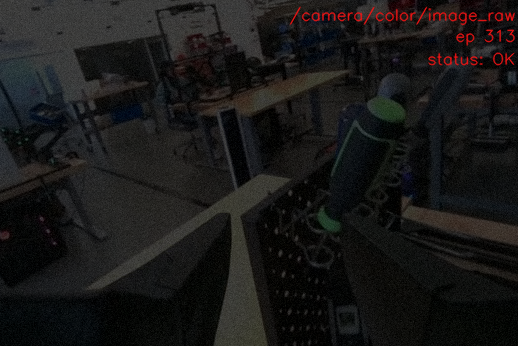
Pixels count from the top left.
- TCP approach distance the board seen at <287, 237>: 15.1 centimetres.
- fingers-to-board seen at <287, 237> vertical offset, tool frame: Down 9.7 centimetres.
